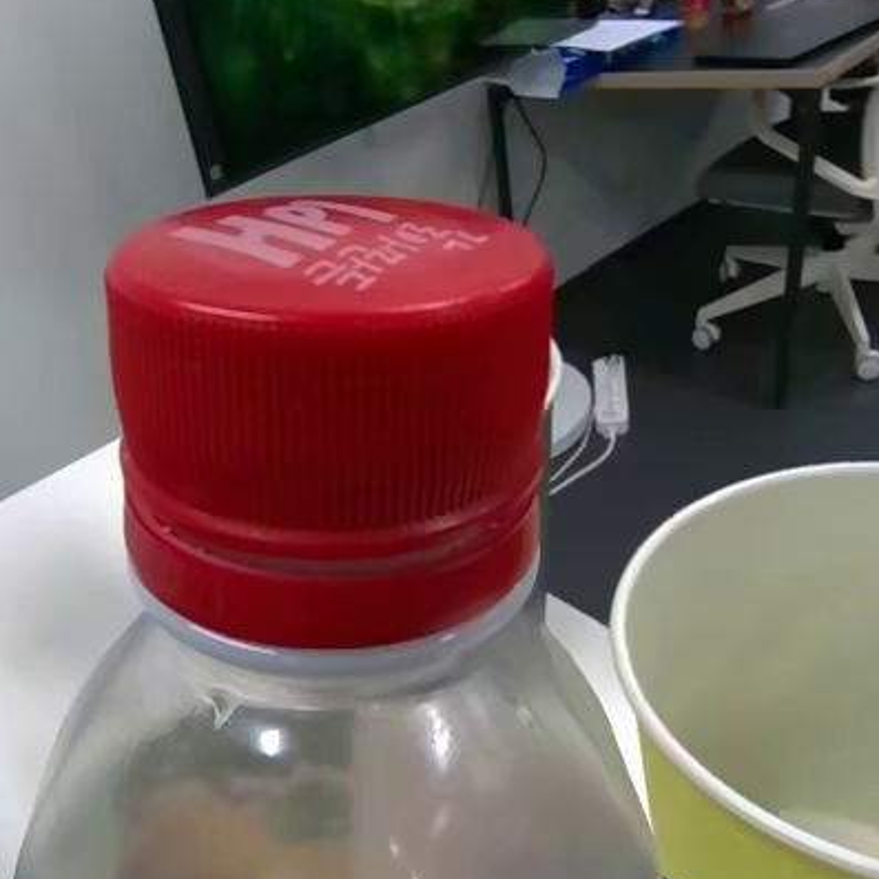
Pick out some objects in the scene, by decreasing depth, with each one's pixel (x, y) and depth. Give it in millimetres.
white power strip: [609, 375], 2199 mm
white paper sheet: [609, 34], 1929 mm

